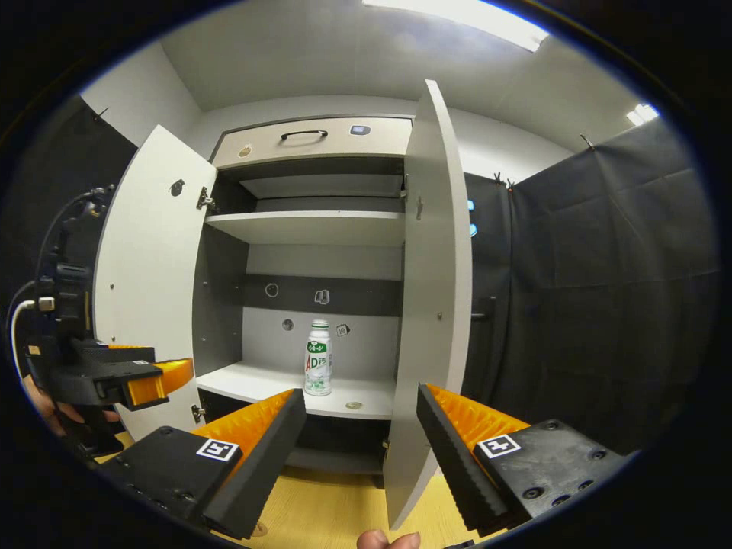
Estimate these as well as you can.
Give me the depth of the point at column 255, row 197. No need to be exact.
Roughly 73 cm.
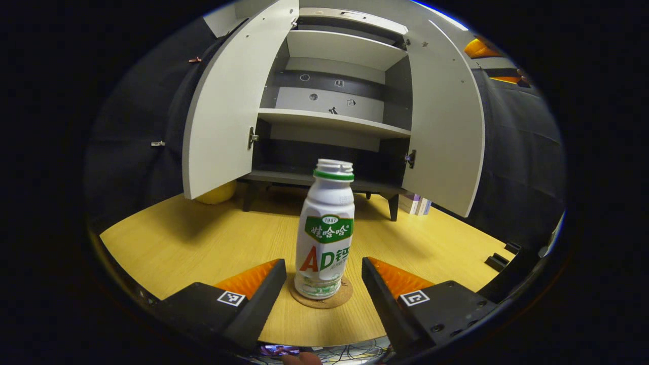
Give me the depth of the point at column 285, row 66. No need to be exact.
Roughly 55 cm.
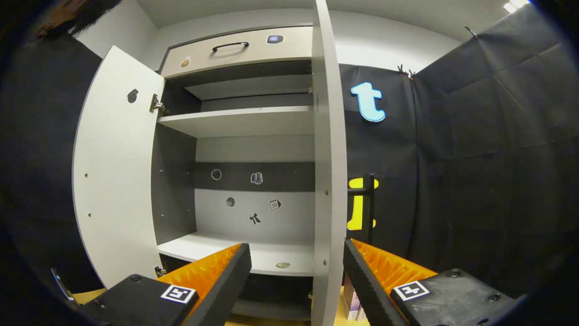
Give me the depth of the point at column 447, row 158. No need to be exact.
Roughly 79 cm.
